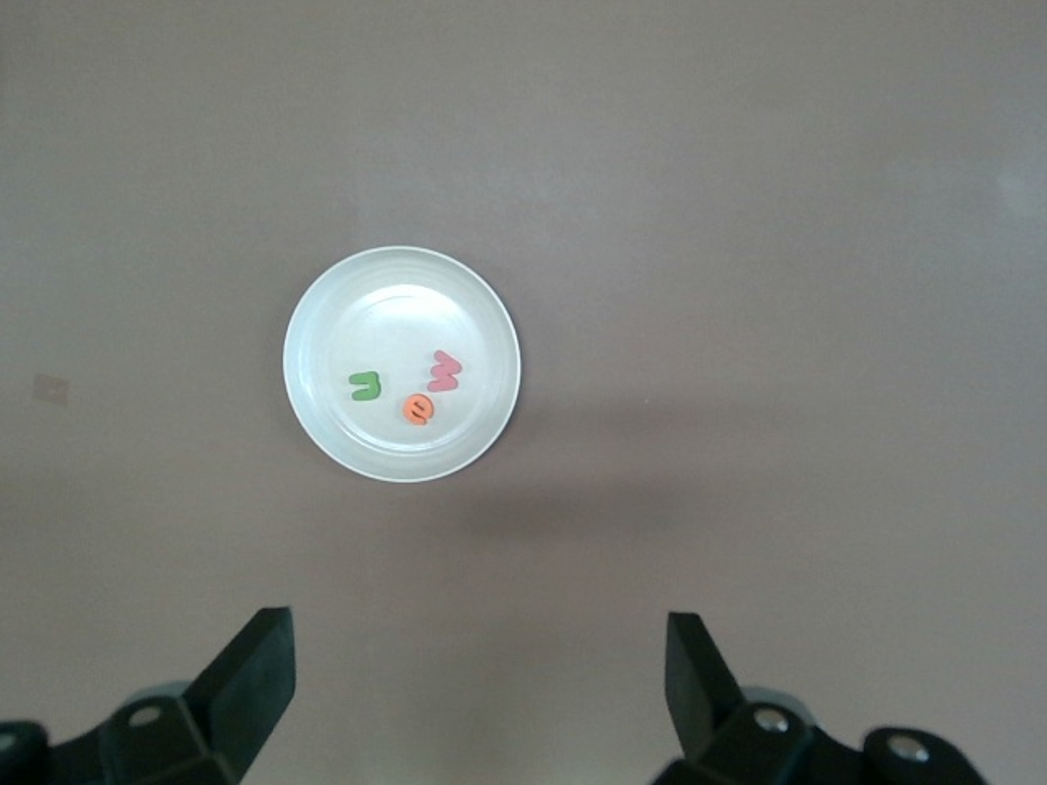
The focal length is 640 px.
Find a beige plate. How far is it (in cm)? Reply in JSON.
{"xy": [360, 309], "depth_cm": 54.3}
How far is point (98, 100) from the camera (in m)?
0.52
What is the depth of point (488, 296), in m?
0.53
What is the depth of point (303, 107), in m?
0.52
